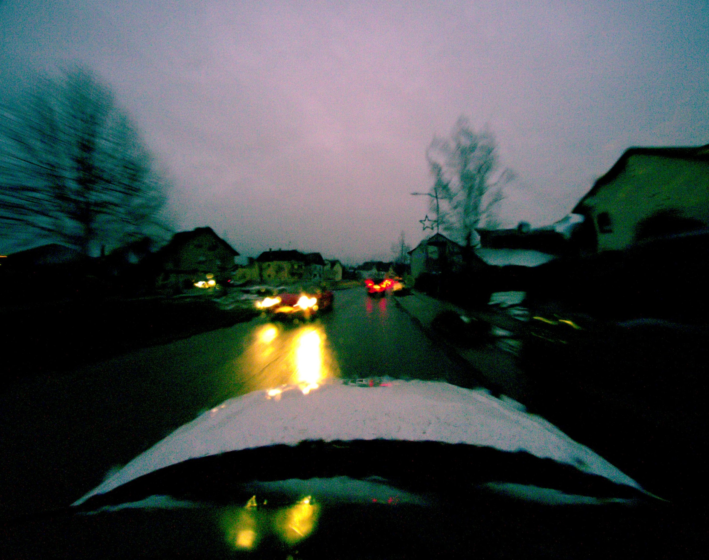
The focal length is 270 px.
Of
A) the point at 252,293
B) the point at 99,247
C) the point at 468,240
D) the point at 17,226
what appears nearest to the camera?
the point at 468,240

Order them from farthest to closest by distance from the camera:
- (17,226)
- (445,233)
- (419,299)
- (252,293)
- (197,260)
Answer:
(197,260)
(252,293)
(419,299)
(17,226)
(445,233)

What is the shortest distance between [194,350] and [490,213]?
798cm

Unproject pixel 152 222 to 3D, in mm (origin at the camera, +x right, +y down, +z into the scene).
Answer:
(-7751, -2075, 9948)

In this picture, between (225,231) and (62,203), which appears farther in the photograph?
(225,231)

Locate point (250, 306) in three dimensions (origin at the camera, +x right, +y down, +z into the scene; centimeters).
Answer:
(-553, 138, 1348)

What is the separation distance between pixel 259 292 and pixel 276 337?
582 inches

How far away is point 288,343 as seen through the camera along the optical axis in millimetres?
6404

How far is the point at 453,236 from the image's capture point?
797cm

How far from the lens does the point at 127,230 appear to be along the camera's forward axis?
921cm

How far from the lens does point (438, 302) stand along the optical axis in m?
15.8

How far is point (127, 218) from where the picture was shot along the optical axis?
9779mm

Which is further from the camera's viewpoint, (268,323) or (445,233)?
(268,323)

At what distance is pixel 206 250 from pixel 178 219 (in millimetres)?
45554

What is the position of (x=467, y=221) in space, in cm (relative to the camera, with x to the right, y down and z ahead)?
(296, -153, 724)

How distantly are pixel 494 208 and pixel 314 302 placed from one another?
711cm

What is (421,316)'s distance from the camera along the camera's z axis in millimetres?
10643

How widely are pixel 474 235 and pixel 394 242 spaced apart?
62.7ft

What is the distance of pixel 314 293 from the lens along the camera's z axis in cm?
1105

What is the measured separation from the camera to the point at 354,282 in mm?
51669

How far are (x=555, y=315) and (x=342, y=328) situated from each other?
5964 mm

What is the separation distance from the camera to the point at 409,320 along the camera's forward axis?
32.1ft

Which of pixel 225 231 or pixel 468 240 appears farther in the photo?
pixel 225 231
